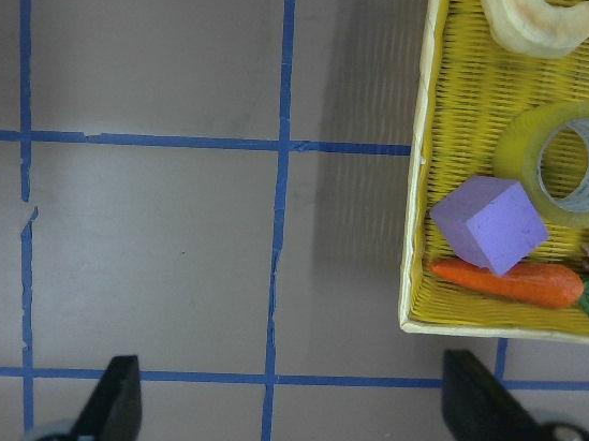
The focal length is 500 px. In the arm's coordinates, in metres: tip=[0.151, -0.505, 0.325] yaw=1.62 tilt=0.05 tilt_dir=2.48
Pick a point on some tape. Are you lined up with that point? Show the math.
Tape: at (526, 137)
Spot straight below the gripper: (255, 223)
Error right in the picture ≈ 0.238 m
Error up in the picture ≈ 0.075 m
Picture right, in the arm's axes = (cos(yaw), sin(yaw)) = (cos(1.62), sin(1.62)) = (-0.049, 0.999)
Picture up, in the arm's axes = (-sin(yaw), cos(yaw)) = (-0.999, -0.049)
Move = error right × picture right + error up × picture up = 0.238 × (-0.049, 0.999) + 0.075 × (-0.999, -0.049) = (-0.087, 0.234) m
Goal = tip + move = (0.151, -0.505) + (-0.087, 0.234) = (0.064, -0.271) m
Distance to move = √((-0.087)² + 0.234²) = 0.250 m
Lined up (within 0.02 m)? 0.250 ≥ 0.02, so no
